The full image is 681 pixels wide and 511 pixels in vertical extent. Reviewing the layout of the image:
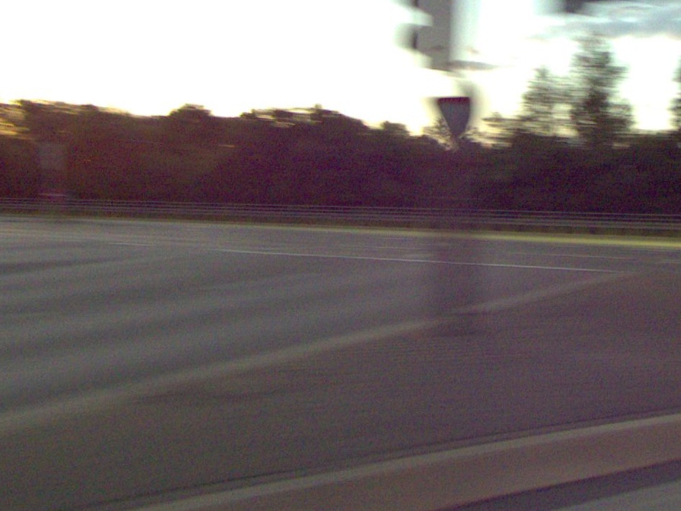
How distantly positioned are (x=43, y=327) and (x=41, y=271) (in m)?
7.21

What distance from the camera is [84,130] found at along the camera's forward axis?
60.2 meters

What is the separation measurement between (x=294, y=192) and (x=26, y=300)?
40598mm

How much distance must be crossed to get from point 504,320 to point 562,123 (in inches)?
1503

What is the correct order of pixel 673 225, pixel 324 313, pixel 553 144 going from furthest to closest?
pixel 553 144
pixel 673 225
pixel 324 313

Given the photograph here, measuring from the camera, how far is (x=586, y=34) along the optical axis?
19.7 ft

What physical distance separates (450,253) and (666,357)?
14459 millimetres

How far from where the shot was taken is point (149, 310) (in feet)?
33.3

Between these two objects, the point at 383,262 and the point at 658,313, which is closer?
the point at 658,313

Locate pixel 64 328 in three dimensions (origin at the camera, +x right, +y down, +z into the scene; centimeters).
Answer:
(-301, 76, 885)

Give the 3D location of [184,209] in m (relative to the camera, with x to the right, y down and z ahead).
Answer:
(-9.96, -2.89, 50.59)

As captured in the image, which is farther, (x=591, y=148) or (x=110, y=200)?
(x=110, y=200)

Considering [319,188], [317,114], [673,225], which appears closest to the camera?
[673,225]

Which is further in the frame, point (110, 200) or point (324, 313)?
point (110, 200)

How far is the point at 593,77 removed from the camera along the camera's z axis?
45.1 metres

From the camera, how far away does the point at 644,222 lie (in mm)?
41736

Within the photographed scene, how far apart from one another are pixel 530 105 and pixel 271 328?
41.8 m

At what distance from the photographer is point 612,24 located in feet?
19.2

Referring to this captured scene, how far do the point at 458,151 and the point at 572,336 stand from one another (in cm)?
202

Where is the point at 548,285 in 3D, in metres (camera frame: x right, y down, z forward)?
(3.63, 0.52, 12.84)

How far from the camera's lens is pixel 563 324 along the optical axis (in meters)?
7.72

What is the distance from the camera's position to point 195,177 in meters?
55.7

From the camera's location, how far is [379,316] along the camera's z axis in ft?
31.0
